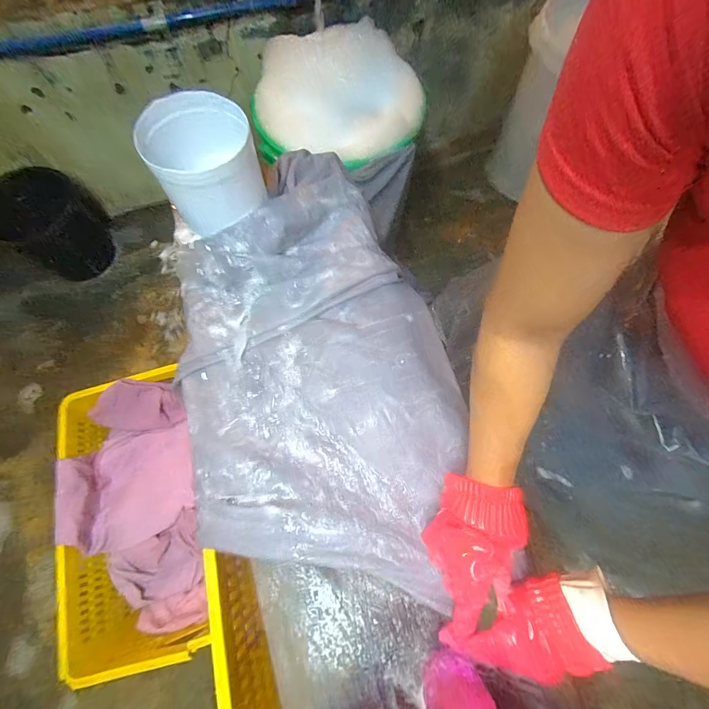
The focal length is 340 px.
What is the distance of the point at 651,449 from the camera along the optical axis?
343 mm

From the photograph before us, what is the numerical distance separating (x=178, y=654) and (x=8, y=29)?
1.461m

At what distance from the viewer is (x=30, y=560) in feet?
3.189

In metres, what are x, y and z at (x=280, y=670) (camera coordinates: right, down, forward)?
(-0.088, 0.374, 0.401)

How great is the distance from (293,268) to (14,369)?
1228mm

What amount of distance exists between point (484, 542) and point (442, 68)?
1.547m

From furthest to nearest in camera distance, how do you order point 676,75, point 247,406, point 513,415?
1. point 247,406
2. point 513,415
3. point 676,75

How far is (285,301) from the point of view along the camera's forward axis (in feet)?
1.768

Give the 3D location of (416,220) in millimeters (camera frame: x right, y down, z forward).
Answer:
(261, -566, 1434)

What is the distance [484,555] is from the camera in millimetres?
379

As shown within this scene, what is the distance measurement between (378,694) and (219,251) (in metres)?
0.625

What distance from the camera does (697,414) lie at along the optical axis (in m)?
0.337

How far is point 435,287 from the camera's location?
4.063 ft

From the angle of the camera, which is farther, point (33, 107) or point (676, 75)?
point (33, 107)

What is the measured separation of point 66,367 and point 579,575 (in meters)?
1.540

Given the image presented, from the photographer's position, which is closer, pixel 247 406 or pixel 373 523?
pixel 373 523

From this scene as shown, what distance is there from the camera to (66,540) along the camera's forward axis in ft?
2.382

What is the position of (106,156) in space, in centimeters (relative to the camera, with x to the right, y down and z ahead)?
(-88.9, -71.3, 121.5)

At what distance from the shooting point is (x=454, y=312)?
0.839m

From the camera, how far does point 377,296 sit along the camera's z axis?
1.790ft

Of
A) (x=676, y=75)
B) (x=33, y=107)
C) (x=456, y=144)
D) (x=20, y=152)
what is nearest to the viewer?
(x=676, y=75)

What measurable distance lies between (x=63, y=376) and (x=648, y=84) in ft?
5.185

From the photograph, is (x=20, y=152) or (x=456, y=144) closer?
(x=20, y=152)
